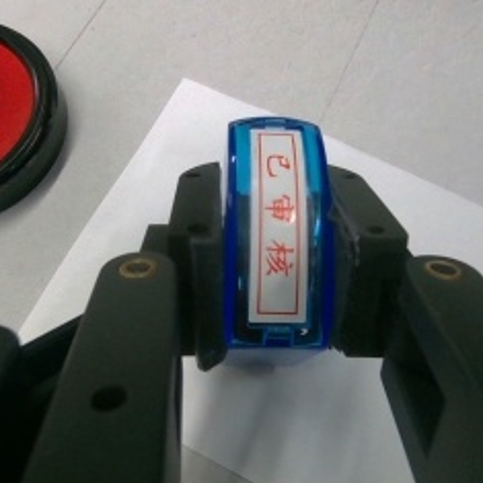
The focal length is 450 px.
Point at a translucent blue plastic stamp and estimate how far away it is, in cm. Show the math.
Pixel: (276, 208)
Opposite edges: (279, 118), (279, 346)
Apparent size = 346 − 118 = 228 px
True size ≈ 5.2 cm
Depth = focal length × true size ÷ apparent size = 450 × 5.2 ÷ 228 = 10.3 cm
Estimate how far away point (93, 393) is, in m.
0.054
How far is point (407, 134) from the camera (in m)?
0.148
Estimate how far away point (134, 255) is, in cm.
8.3
